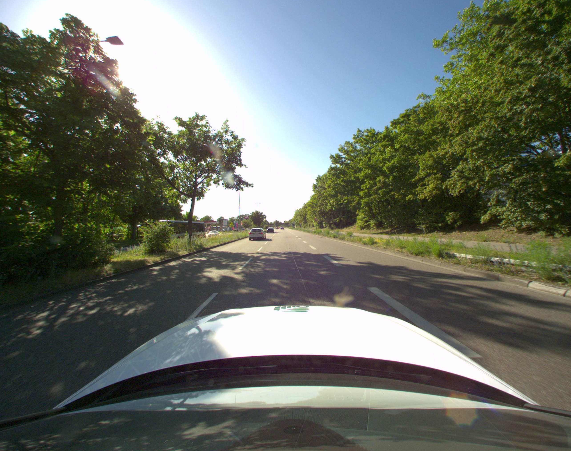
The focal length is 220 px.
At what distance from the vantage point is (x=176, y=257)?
36.2 ft

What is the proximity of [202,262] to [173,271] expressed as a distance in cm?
196

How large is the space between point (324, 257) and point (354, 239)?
8.53 metres

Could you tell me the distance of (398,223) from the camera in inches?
784

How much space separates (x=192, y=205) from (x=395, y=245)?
15.3 meters

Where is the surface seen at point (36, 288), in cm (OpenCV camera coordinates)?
(-584, 146, 517)

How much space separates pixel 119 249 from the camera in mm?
9062

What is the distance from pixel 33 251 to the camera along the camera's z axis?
5.21m

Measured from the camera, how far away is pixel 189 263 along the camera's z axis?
9.76 metres

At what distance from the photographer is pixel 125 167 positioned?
774 cm

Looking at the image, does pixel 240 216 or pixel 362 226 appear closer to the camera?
pixel 362 226

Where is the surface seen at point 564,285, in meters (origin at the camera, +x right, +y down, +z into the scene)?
(5.82, 1.23, 4.41)

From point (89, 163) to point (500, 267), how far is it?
39.5 feet

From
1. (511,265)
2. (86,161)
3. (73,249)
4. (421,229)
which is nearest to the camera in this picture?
(511,265)

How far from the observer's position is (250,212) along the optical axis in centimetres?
6758

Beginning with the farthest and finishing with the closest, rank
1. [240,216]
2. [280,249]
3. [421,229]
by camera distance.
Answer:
1. [240,216]
2. [421,229]
3. [280,249]

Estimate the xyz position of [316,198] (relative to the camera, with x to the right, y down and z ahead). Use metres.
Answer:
(7.47, -6.32, 51.52)

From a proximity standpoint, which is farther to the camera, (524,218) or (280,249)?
(280,249)

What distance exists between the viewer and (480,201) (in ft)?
47.2

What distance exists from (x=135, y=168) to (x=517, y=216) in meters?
16.2

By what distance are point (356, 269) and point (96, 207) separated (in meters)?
9.81

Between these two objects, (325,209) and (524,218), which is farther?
(325,209)

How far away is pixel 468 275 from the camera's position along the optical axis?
19.8 feet
